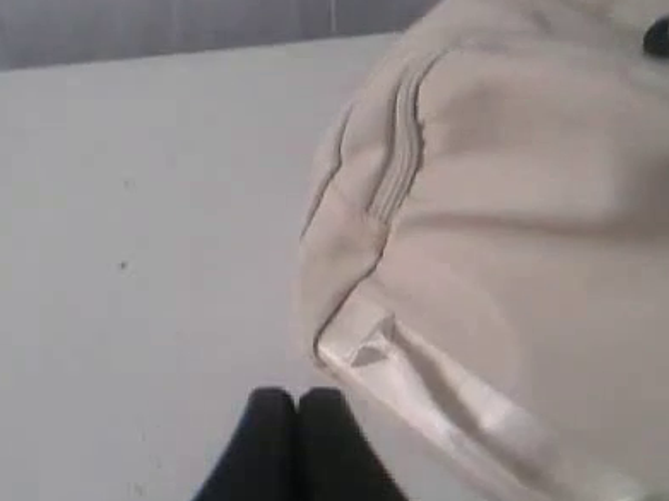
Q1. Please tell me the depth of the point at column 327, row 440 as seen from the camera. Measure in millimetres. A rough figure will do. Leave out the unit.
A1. 100

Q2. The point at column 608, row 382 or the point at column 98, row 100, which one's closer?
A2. point at column 608, row 382

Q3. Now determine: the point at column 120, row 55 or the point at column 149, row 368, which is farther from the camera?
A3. point at column 120, row 55

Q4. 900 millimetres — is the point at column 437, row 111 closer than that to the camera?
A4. yes

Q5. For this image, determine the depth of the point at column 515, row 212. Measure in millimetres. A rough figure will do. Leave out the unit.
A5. 380

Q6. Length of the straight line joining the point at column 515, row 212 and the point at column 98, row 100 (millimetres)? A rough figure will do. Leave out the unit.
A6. 429

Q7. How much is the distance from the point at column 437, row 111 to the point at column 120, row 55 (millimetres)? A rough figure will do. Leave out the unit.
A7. 445

